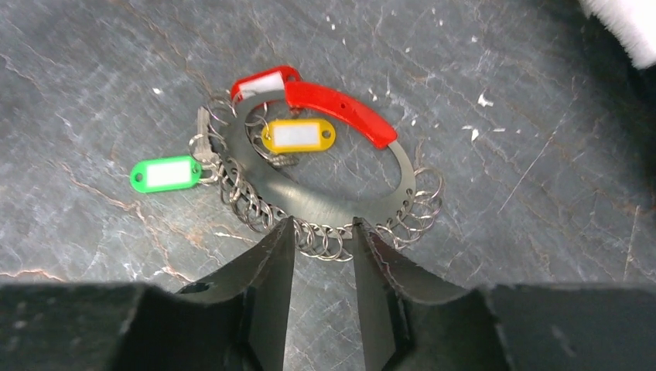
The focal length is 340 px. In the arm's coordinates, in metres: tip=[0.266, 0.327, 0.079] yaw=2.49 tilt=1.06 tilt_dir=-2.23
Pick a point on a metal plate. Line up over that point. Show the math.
Metal plate: pixel (304, 202)
Going straight down, the gripper lands at: (323, 230)
Gap right in the picture ≈ -0.012 m
Gap up in the picture ≈ 0.017 m
Picture right, in the arm's axes = (cos(yaw), sin(yaw)) = (cos(2.49), sin(2.49)) = (-0.795, 0.606)
Picture up, in the arm's axes = (-sin(yaw), cos(yaw)) = (-0.606, -0.795)
Move = gap right × picture right + gap up × picture up = -0.012 × (-0.795, 0.606) + 0.017 × (-0.606, -0.795) = (-0.001, -0.021) m
Goal = tip + move = (0.266, 0.327) + (-0.001, -0.021) = (0.265, 0.306) m
Length of the move = √((-0.001)² + (-0.021)²) = 0.021 m
Already lined up (within 0.02 m)? 0.021 ≥ 0.02, so no
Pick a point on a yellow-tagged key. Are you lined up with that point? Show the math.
Yellow-tagged key: pixel (297, 134)
Going straight down, the gripper lands at: (323, 230)
Gap right in the picture ≈ -0.017 m
Gap up in the picture ≈ 0.061 m
Picture right, in the arm's axes = (cos(yaw), sin(yaw)) = (cos(2.49), sin(2.49)) = (-0.795, 0.606)
Picture up, in the arm's axes = (-sin(yaw), cos(yaw)) = (-0.606, -0.795)
Move = gap right × picture right + gap up × picture up = -0.017 × (-0.795, 0.606) + 0.061 × (-0.606, -0.795) = (-0.023, -0.059) m
Goal = tip + move = (0.266, 0.327) + (-0.023, -0.059) = (0.243, 0.268) m
Length of the move = √((-0.023)² + (-0.059)²) = 0.063 m
Lined up (within 0.02 m)? 0.063 ≥ 0.02, so no
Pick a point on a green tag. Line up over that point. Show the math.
Green tag: pixel (172, 173)
Going straight down, the gripper lands at: (323, 230)
Gap right in the picture ≈ -0.099 m
Gap up in the picture ≈ 0.036 m
Picture right, in the arm's axes = (cos(yaw), sin(yaw)) = (cos(2.49), sin(2.49)) = (-0.795, 0.606)
Picture up, in the arm's axes = (-sin(yaw), cos(yaw)) = (-0.606, -0.795)
Move = gap right × picture right + gap up × picture up = -0.099 × (-0.795, 0.606) + 0.036 × (-0.606, -0.795) = (0.057, -0.089) m
Goal = tip + move = (0.266, 0.327) + (0.057, -0.089) = (0.323, 0.238) m
Length of the move = √(0.057² + (-0.089)²) = 0.106 m
Already lined up (within 0.02 m)? 0.106 ≥ 0.02, so no
